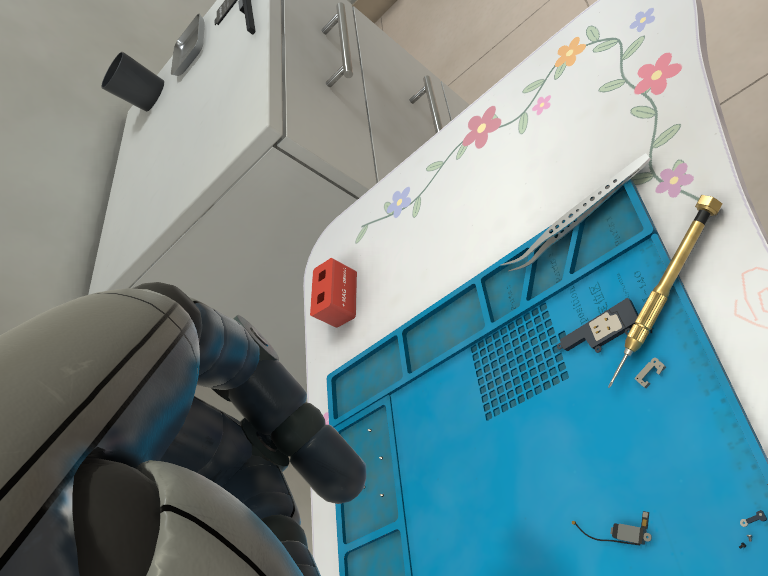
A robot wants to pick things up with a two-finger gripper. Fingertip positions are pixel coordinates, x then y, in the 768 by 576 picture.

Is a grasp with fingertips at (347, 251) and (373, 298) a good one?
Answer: No

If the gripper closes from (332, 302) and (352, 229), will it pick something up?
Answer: No

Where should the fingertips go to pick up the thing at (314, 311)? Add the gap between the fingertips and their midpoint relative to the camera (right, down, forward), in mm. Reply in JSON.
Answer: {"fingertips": [[327, 335], [353, 258]], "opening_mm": 77, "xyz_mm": [-40, 8, 631]}

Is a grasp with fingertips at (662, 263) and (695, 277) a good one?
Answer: Yes

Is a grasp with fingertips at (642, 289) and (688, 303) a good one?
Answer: Yes

